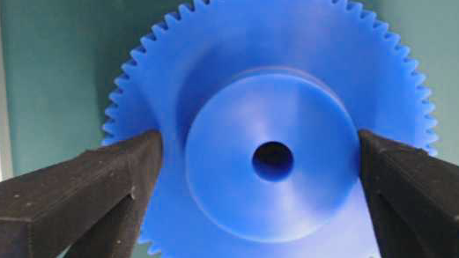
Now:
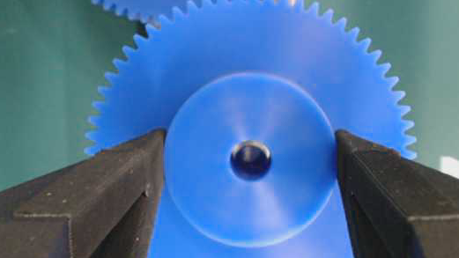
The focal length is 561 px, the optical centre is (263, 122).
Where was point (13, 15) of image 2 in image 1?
out of view
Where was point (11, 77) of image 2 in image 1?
out of view
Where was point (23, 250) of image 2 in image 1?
on the gripper
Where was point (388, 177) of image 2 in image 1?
on the gripper
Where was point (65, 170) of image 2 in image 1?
on the gripper
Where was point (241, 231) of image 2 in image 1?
moved
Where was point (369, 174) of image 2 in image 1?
on the gripper
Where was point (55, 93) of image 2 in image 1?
out of view
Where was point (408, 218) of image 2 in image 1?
on the gripper
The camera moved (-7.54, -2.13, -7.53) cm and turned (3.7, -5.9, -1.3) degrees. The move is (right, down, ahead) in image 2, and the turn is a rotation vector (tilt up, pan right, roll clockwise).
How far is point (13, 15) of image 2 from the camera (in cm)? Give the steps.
In image 1: out of view, so can't triangulate
Estimated depth ≈ 23.7 cm
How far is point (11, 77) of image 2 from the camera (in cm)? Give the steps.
In image 1: out of view, so can't triangulate
Estimated depth ≈ 23.8 cm
